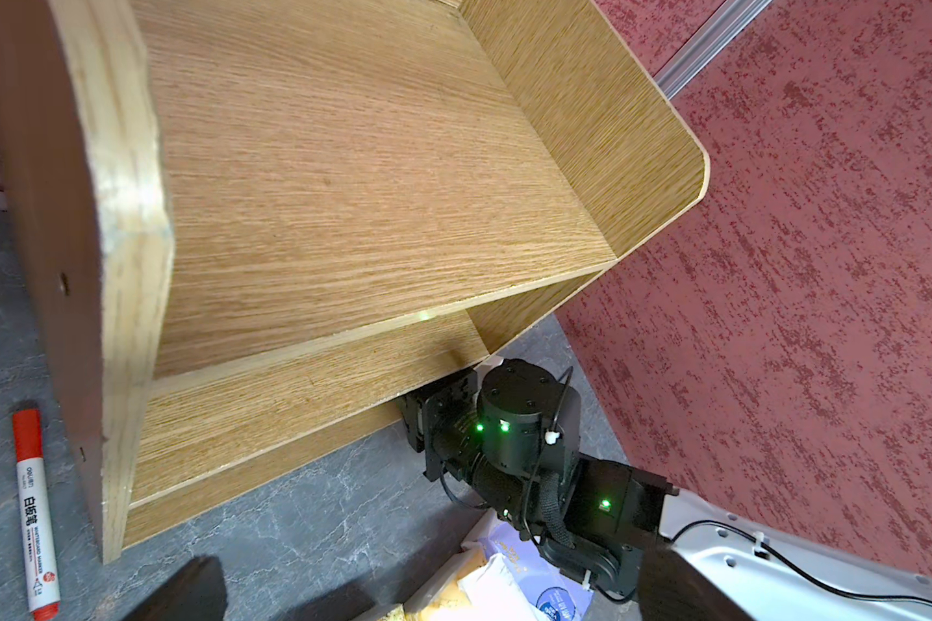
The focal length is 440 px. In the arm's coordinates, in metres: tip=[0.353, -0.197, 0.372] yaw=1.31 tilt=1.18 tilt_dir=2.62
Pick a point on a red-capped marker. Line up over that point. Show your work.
Red-capped marker: at (28, 444)
Going straight down, the gripper lands at: (355, 596)
Offset right in the picture ≈ -0.152 m
Offset up in the picture ≈ 0.117 m
Picture right, in the arm's axes = (cos(yaw), sin(yaw)) = (cos(1.31), sin(1.31)) = (0.258, 0.966)
Picture up, in the arm's axes = (-sin(yaw), cos(yaw)) = (-0.966, 0.258)
Move = offset right × picture right + offset up × picture up = -0.152 × (0.258, 0.966) + 0.117 × (-0.966, 0.258) = (-0.152, -0.117) m
Goal = tip + move = (0.353, -0.197) + (-0.152, -0.117) = (0.201, -0.314) m
Length of the move = √((-0.152)² + (-0.117)²) = 0.192 m
Lined up before the move (within 0.02 m)? 0.192 ≥ 0.02, so no
